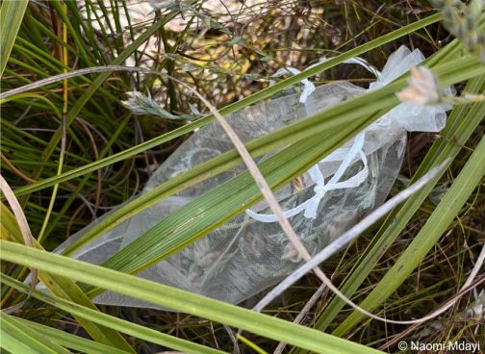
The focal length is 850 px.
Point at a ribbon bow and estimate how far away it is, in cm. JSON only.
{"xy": [324, 187], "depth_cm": 36.9}
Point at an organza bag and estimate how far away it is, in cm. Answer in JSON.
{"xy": [303, 197], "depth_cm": 39.9}
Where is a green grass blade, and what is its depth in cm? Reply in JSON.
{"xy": [229, 107], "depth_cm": 33.5}
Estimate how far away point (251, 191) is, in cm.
31.6
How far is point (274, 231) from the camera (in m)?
0.406
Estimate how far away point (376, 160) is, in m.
0.394
